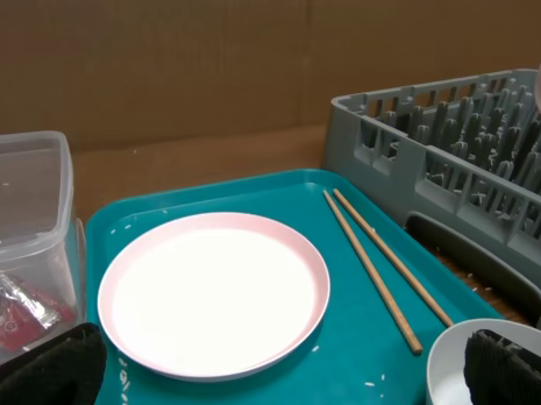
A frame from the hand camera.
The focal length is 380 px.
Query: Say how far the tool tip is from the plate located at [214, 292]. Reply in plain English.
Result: Straight-line range from the fingertips to the plate located at [214, 292]: 23.8 centimetres.
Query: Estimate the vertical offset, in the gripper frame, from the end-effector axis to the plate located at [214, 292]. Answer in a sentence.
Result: The gripper's vertical error to the plate located at [214, 292], expressed in its own frame, is 13.3 centimetres down.
